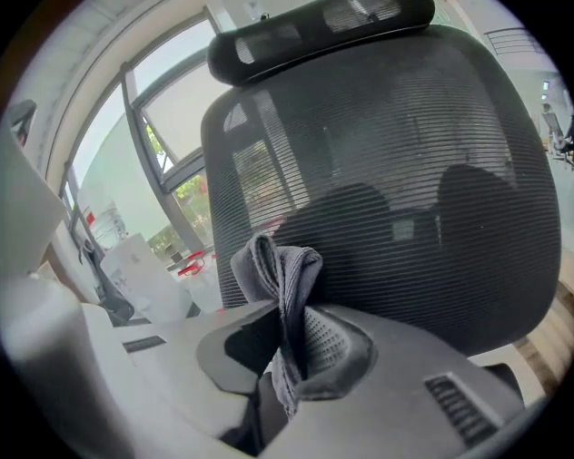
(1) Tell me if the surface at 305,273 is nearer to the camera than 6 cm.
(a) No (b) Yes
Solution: a
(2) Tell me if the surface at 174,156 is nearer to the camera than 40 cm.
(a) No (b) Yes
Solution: a
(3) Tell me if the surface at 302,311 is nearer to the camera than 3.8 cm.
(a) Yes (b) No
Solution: b
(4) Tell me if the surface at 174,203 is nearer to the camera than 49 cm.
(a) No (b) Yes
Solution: a
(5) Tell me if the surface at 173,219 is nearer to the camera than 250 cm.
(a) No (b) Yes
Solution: b
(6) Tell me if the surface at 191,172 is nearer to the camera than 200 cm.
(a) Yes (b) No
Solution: a
